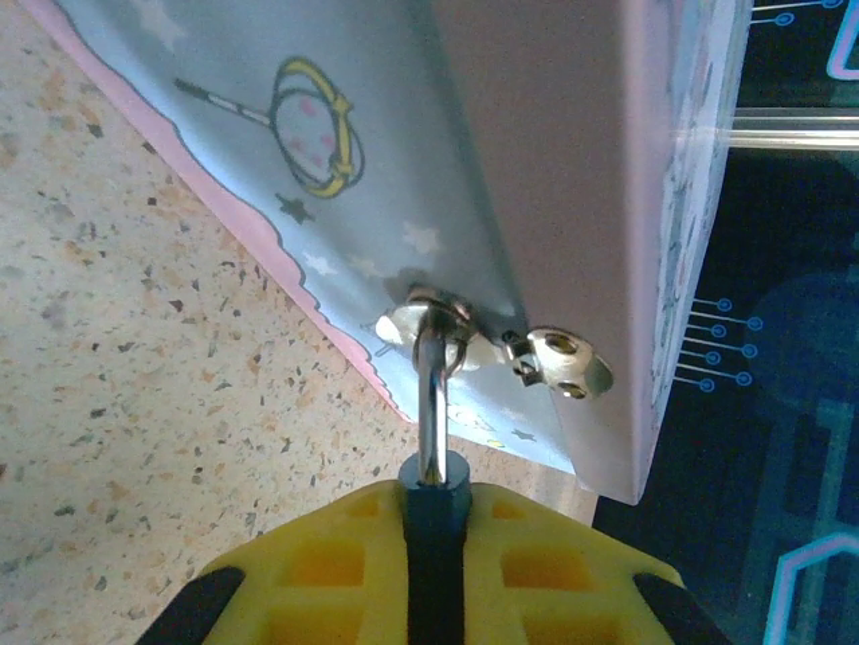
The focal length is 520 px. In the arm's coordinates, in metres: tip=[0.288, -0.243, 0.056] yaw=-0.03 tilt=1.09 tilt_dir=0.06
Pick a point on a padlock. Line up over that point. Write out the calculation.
Padlock: at (436, 500)
Going straight down, the gripper lands at: (249, 441)
Offset right in the picture ≈ -0.015 m (as if seen from straight overhead; perspective puts the point's pixel right of the landing spot)
Offset up in the picture ≈ 0.017 m (as if seen from straight overhead; perspective puts the point's pixel below the landing spot)
Picture right, in the arm's axes = (cos(yaw), sin(yaw)) = (cos(-0.03), sin(-0.03)) = (1.000, -0.030)
Picture up, in the arm's axes = (-sin(yaw), cos(yaw)) = (0.030, 1.000)
Move = offset right × picture right + offset up × picture up = -0.015 × (1.000, -0.030) + 0.017 × (0.030, 1.000) = (-0.014, 0.017) m
Goal = tip + move = (0.288, -0.243) + (-0.014, 0.017) = (0.274, -0.226) m
Length of the move = √((-0.014)² + 0.017²) = 0.022 m
Lined up already (within 0.02 m)? 0.022 ≥ 0.02, so no
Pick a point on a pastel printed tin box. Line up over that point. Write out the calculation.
Pastel printed tin box: at (537, 161)
Going straight down, the gripper lands at: (249, 441)
Offset right in the picture ≈ -0.019 m (as if seen from straight overhead; perspective puts the point's pixel right of the landing spot)
Offset up in the picture ≈ 0.062 m
Picture right, in the arm's axes = (cos(yaw), sin(yaw)) = (cos(-0.03), sin(-0.03)) = (1.000, -0.030)
Picture up, in the arm's axes = (-sin(yaw), cos(yaw)) = (0.030, 1.000)
Move = offset right × picture right + offset up × picture up = -0.019 × (1.000, -0.030) + 0.062 × (0.030, 1.000) = (-0.017, 0.063) m
Goal = tip + move = (0.288, -0.243) + (-0.017, 0.063) = (0.271, -0.180) m
Length of the move = √((-0.017)² + 0.063²) = 0.065 m
Lined up already (within 0.02 m)? 0.065 ≥ 0.02, so no
